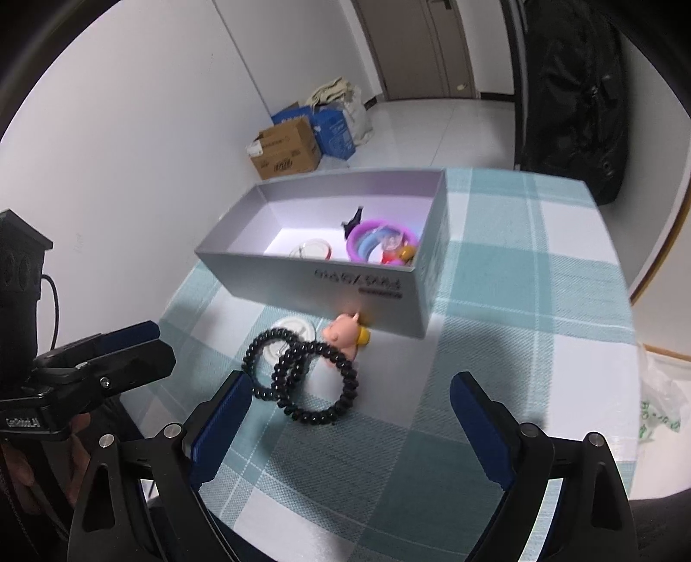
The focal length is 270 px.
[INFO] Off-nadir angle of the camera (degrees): 44
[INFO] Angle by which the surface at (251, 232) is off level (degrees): 89
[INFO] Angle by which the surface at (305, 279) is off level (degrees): 90
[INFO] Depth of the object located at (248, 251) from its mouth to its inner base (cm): 6.0
